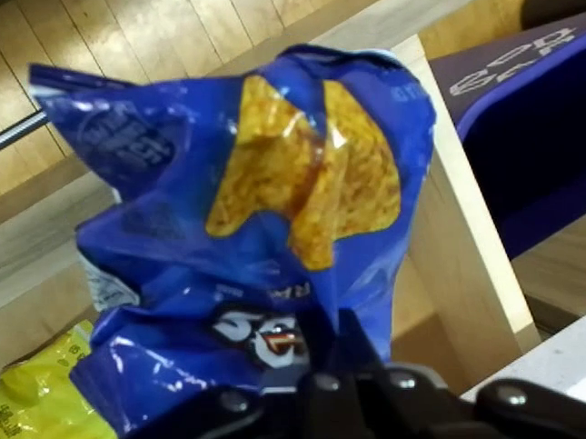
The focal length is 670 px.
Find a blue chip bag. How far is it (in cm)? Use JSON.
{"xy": [259, 164], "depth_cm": 13.2}
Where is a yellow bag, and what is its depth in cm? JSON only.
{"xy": [13, 436], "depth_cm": 36.1}
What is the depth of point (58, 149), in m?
1.007
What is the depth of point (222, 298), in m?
0.155
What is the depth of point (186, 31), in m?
1.002
